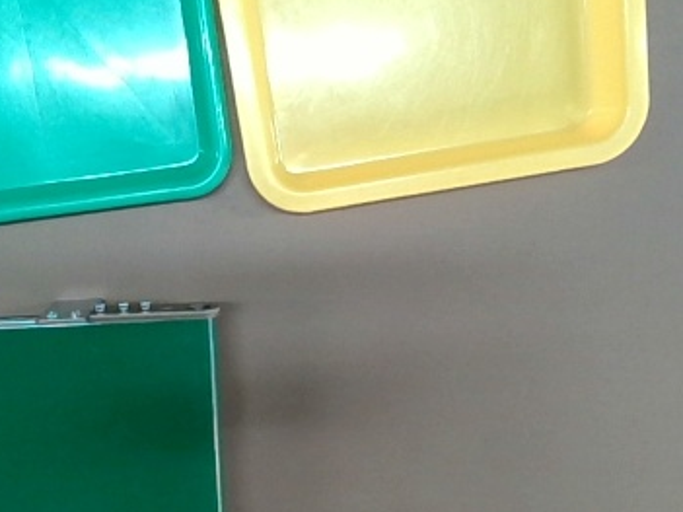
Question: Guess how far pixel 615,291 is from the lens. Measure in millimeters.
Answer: 570 mm.

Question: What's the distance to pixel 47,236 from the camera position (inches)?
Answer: 20.1 in.

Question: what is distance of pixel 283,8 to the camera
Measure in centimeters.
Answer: 50.9 cm.

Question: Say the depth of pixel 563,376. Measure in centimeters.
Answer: 57.4 cm.

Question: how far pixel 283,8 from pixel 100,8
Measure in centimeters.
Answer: 12.1 cm.

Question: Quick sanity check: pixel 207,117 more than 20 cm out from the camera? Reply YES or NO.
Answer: YES.

